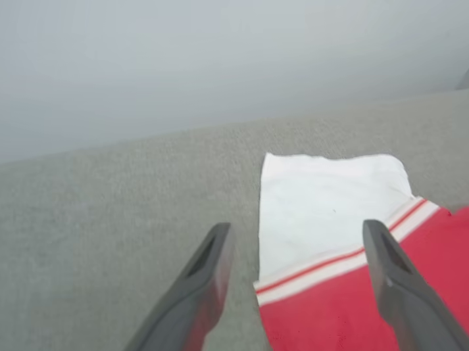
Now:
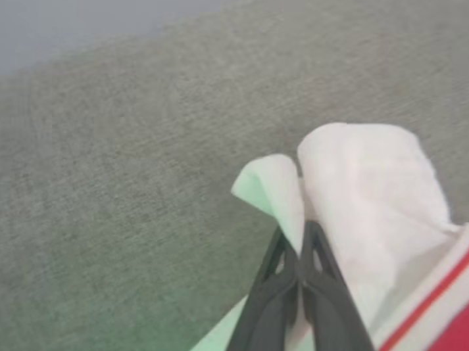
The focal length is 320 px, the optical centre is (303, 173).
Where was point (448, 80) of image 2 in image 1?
[421, 147]
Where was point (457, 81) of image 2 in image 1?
[426, 148]
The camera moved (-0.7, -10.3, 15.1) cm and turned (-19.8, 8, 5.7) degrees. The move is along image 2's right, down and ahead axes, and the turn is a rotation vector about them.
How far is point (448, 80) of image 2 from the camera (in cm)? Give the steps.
Match in image 1: (421, 147)
Lens distortion: small
Corrected for the turn = (421, 147) rotated by (19.8, -8, -5.7) degrees = (372, 21)
Disparity in x = 372 − 448 = -76 px
Pixels from centre = 372 − 303 = 69 px
Depth = (focal length × move right − pixels from centre × move ahead) / disparity = (320 × (-0.7) − 69 × 15.1) / (-76) = (-224 − 1041.9) / (-76) = -1265.9 / (-76) = 16.7 cm
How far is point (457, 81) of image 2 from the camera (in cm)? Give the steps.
Match in image 1: (426, 148)
Lens distortion: small
Corrected for the turn = (426, 148) rotated by (19.8, -8, -5.7) degrees = (377, 22)
Disparity in x = 377 − 457 = -80 px
Pixels from centre = 377 − 303 = 74 px
Depth = (focal length × move right − pixels from centre × move ahead) / disparity = (320 × (-0.7) − 74 × 15.1) / (-80) = (-224 − 1117.4) / (-80) = -1341.4 / (-80) = 16.8 cm
